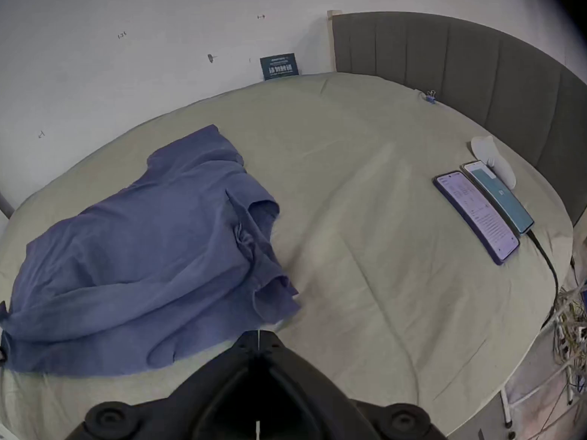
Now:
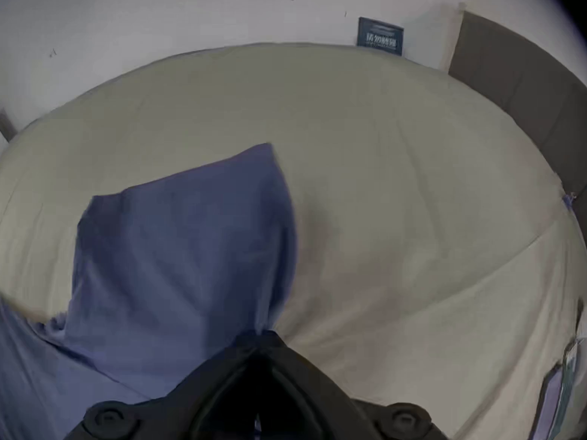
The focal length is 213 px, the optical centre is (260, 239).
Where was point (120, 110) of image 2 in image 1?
[123, 159]
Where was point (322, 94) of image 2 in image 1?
[232, 121]
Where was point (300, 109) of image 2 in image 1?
[221, 131]
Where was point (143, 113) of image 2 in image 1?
[141, 156]
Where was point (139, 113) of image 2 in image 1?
[139, 157]
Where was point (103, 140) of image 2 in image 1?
[121, 173]
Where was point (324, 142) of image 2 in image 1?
[231, 139]
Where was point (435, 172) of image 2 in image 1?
[286, 130]
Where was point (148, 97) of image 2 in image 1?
[138, 149]
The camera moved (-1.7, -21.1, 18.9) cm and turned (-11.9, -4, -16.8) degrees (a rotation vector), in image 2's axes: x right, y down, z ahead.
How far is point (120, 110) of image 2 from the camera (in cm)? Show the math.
In image 1: (123, 159)
Lens distortion: too large to triangulate
Depth by eye ≈ 29.0 cm
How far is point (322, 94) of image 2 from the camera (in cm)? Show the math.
In image 1: (232, 121)
Lens distortion: too large to triangulate
Depth by eye ≈ 23.3 cm
